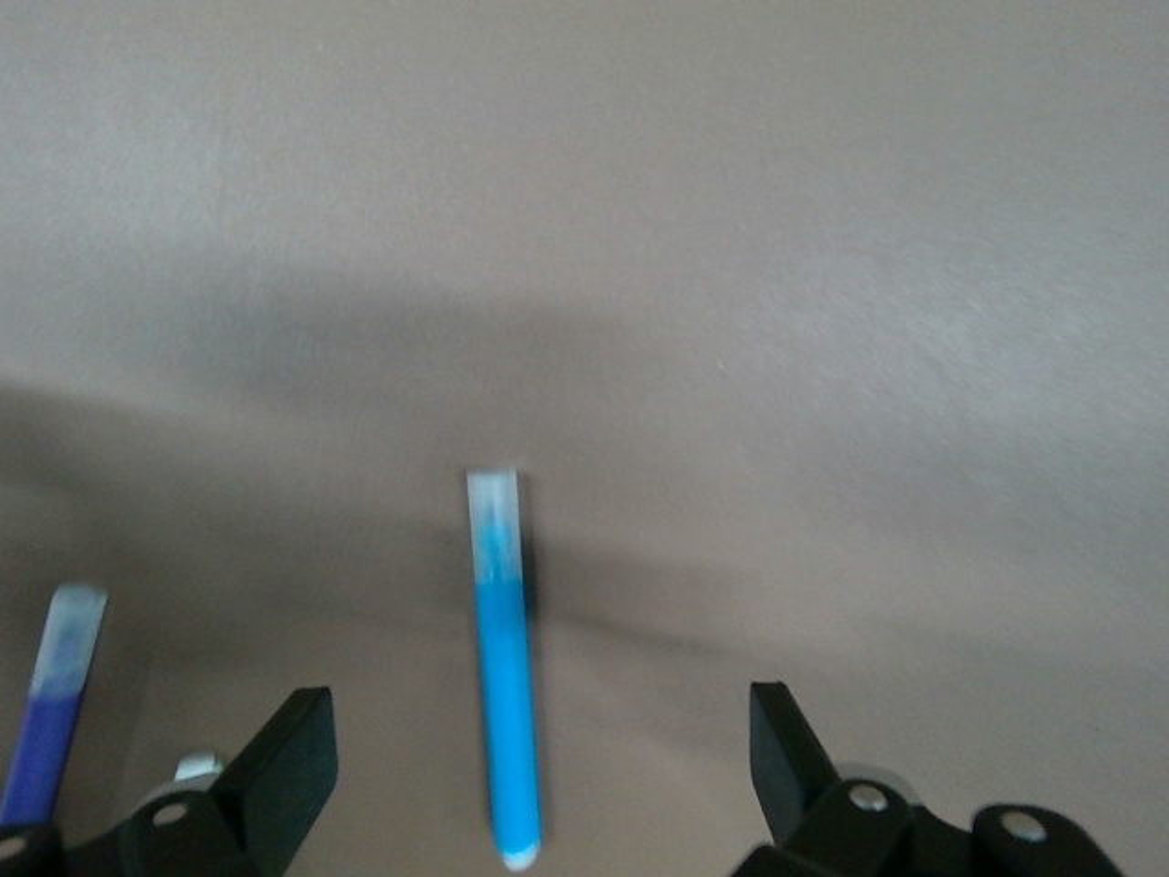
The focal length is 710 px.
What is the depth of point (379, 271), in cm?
21.7
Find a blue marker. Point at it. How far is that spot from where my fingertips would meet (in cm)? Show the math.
Where the fingertips would meet: pixel (542, 698), depth ≈ 16.4 cm
Blue marker: pixel (508, 713), depth ≈ 22.0 cm
Forward = object depth - fingertip depth = 22.0 - 16.4 = 5.6 cm
Right of the fingertips ≈ -1.4 cm
Down from the fingertips ≈ 2.5 cm
Total distance = √(forward² + right² + down²) = √(5.6² + (-1.4)² + 2.5²) = 6.3 cm
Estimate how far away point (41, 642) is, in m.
0.24
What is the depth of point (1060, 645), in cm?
21.6
